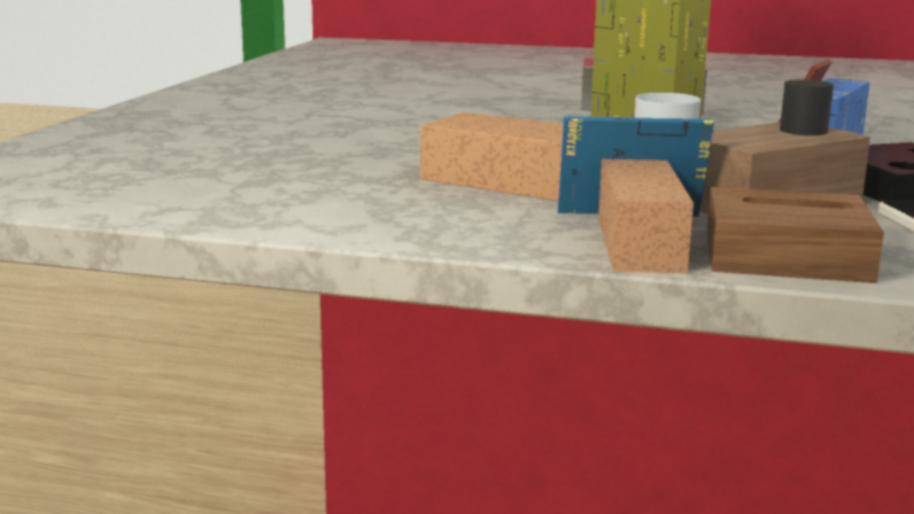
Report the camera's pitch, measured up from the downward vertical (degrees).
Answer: 71
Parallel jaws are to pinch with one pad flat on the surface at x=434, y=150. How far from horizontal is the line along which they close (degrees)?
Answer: 0
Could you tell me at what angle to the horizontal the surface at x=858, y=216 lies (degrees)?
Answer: 0
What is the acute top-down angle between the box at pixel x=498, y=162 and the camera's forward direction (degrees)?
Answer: 60
